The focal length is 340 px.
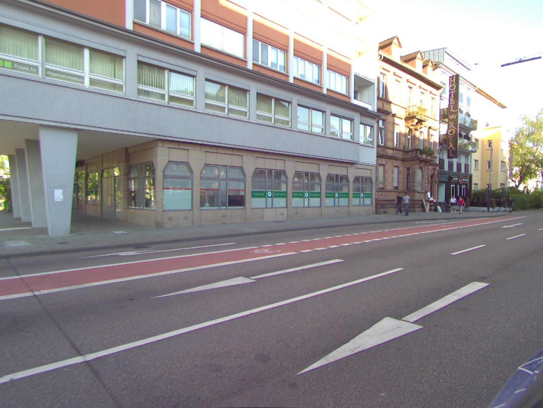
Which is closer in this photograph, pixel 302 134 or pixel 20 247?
pixel 20 247

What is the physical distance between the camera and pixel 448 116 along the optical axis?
3760 centimetres

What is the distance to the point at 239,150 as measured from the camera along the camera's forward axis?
18.5 m

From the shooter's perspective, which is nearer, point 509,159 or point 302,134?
point 302,134

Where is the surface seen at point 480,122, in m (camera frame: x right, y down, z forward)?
(28.37, -10.65, 47.00)

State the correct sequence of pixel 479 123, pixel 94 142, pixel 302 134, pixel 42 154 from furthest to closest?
pixel 479 123, pixel 302 134, pixel 94 142, pixel 42 154

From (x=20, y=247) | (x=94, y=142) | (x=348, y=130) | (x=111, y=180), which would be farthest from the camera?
(x=348, y=130)

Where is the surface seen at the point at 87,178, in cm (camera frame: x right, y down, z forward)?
(-1376, -185, 2463)

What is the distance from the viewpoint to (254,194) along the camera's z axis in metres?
19.5

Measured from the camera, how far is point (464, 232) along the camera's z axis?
50.2 feet

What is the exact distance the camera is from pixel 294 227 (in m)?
17.0

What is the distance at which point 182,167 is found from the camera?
53.6 ft

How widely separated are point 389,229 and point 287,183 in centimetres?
700

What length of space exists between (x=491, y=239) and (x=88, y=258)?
13.4 metres

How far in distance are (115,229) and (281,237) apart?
7126 millimetres

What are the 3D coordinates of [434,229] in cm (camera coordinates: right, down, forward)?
(785, 118, 1661)

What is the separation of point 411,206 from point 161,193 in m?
24.2

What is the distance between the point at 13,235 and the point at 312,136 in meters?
16.7

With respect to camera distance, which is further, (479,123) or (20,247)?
(479,123)

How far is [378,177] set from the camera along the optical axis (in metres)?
28.8

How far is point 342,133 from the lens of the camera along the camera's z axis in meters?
24.6

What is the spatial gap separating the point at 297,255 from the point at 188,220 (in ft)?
28.9

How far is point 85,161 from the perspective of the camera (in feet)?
79.2
